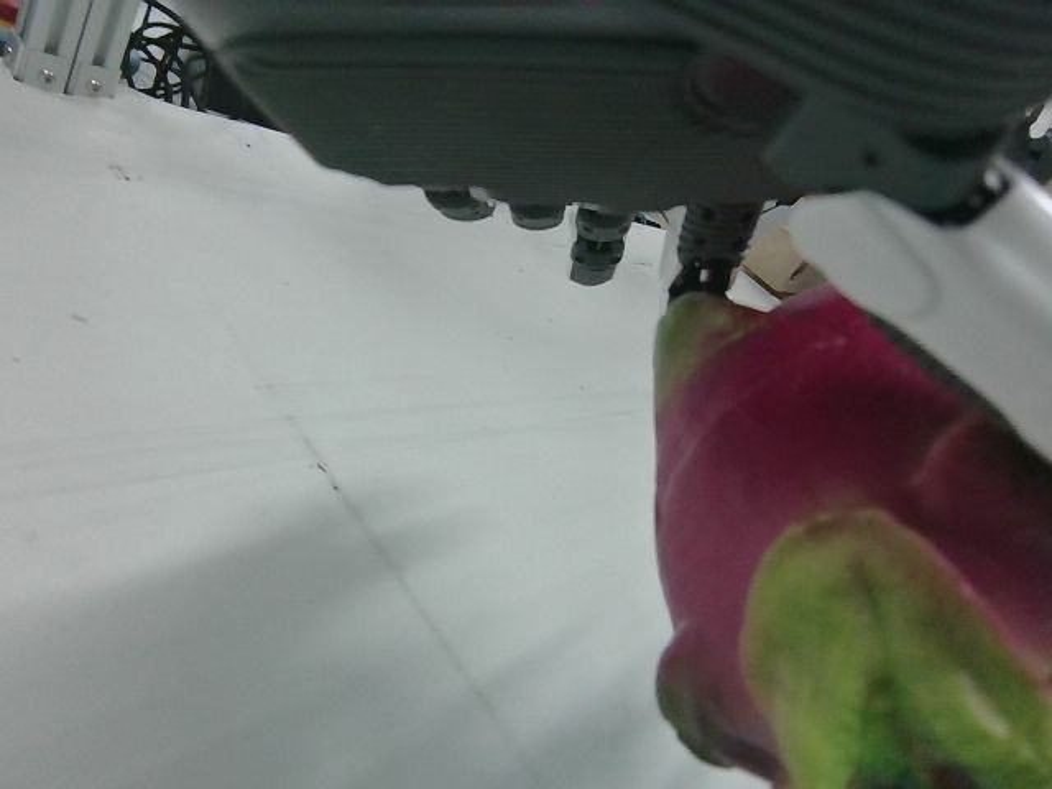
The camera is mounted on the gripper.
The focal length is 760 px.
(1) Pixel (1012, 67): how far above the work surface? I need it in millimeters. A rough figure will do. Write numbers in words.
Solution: two hundred seventy-three millimetres
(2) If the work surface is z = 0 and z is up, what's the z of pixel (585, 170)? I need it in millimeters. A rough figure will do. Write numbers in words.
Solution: two hundred forty-two millimetres
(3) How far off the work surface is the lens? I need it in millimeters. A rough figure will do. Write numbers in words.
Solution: two hundred sixty millimetres
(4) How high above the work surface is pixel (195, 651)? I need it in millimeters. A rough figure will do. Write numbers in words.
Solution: zero millimetres
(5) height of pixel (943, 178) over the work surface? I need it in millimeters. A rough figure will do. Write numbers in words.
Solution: two hundred sixty-four millimetres
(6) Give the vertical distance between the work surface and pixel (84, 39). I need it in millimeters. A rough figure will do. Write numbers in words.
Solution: forty-five millimetres
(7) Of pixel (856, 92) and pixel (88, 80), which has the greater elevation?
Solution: pixel (856, 92)
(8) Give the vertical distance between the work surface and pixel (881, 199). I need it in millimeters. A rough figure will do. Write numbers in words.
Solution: two hundred fifty-nine millimetres
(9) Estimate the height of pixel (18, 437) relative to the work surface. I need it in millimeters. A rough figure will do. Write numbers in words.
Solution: zero millimetres
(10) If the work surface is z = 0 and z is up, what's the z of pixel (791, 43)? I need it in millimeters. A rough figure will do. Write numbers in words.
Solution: two hundred sixty-five millimetres
